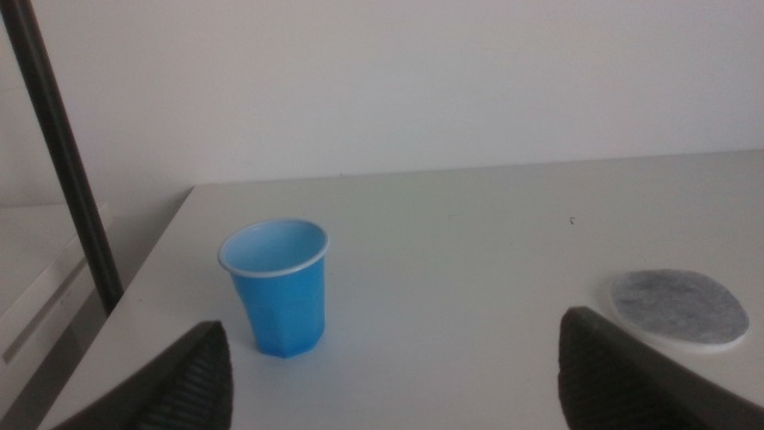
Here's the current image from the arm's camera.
How far does the hand need to go straight ahead to be even with the dark pole at (66, 155)? Roughly is fine. -> Approximately 29 centimetres.
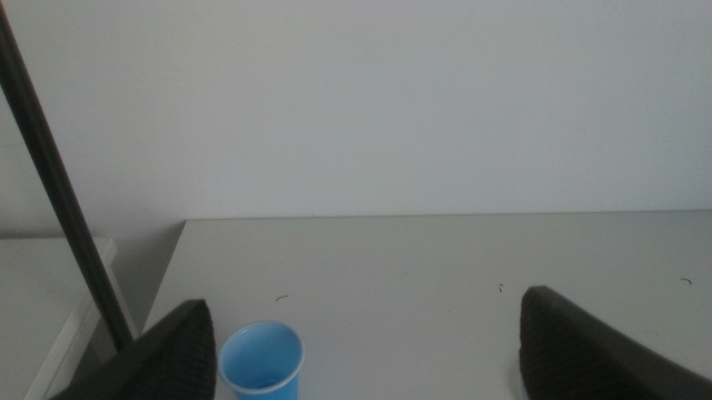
How far does the hand need to go straight ahead to be even with the cup at (259, 361)? Roughly is fine. -> Approximately 28 centimetres.
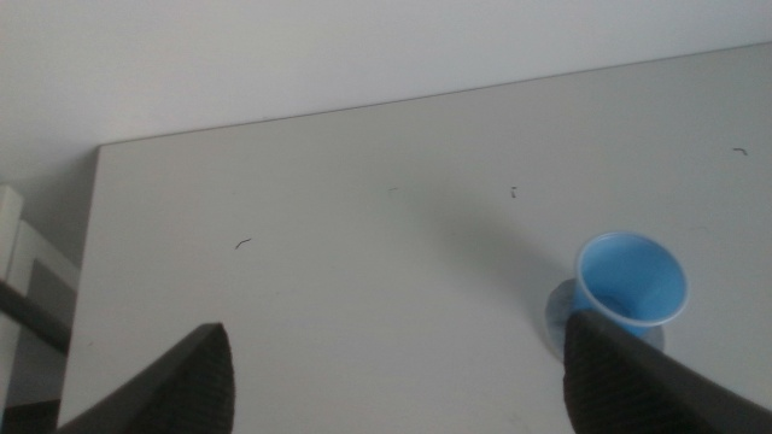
How far does the hand need to go straight ahead to be even with the cup at (630, 281)? Roughly is fine. -> Approximately 25 centimetres.
